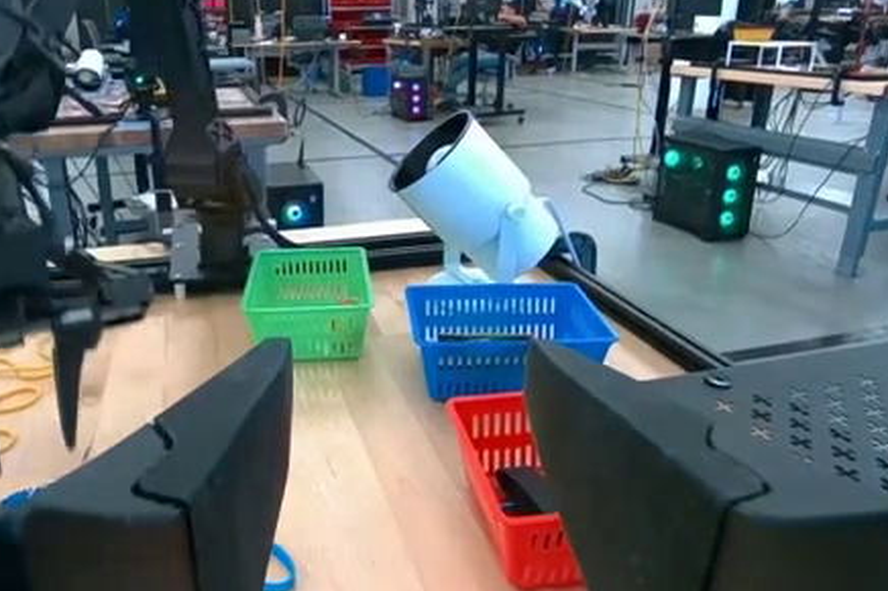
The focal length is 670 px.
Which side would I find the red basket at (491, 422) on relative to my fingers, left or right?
right
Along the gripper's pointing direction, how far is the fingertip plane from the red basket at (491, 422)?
261 millimetres
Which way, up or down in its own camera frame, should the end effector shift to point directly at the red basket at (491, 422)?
down
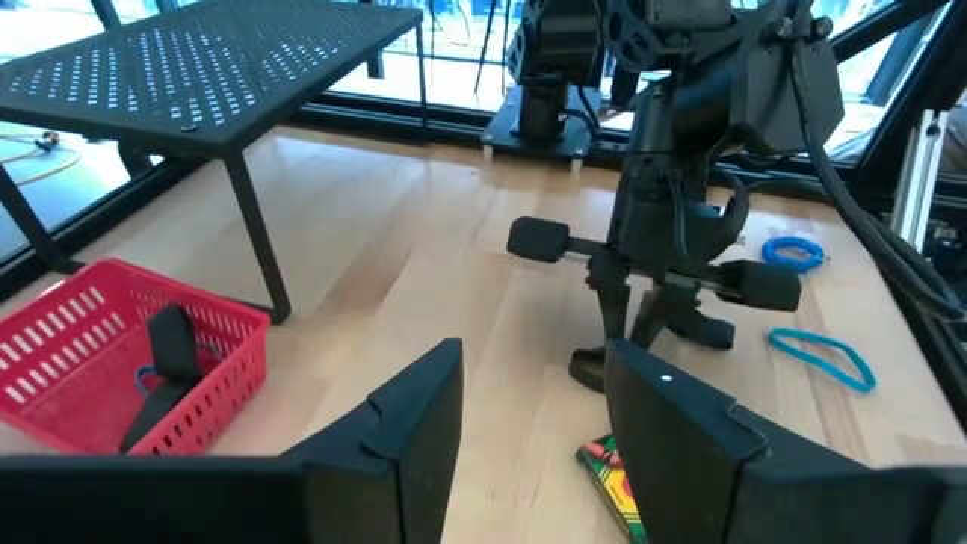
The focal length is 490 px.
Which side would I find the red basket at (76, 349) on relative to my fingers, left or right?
left
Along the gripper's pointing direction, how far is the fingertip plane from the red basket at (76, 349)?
200 millimetres
